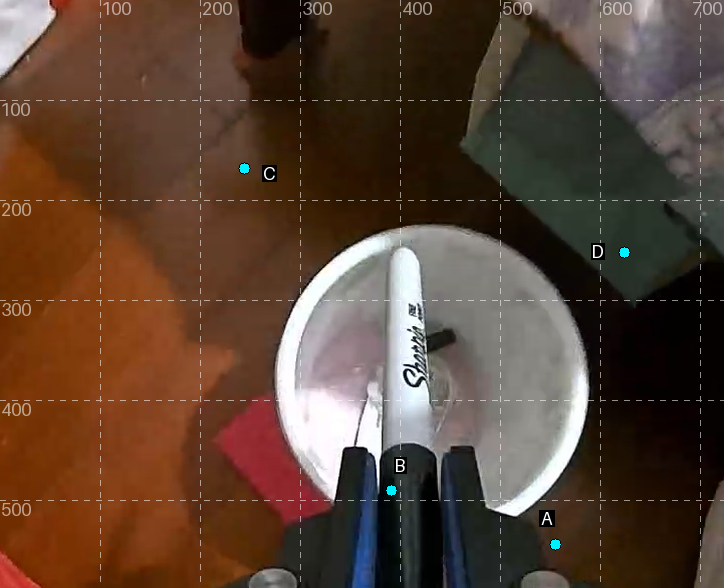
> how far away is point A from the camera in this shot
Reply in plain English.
Point A is at a depth of 50.2 cm.
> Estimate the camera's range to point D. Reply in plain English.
Seen from the camera, point D lies at a depth of 53.2 cm.
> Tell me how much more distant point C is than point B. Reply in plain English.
Point C sits deeper in the scene than point B, by 46.1 cm.
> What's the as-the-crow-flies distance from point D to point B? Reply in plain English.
A string stretched from point D to point B would measure 49.4 cm.
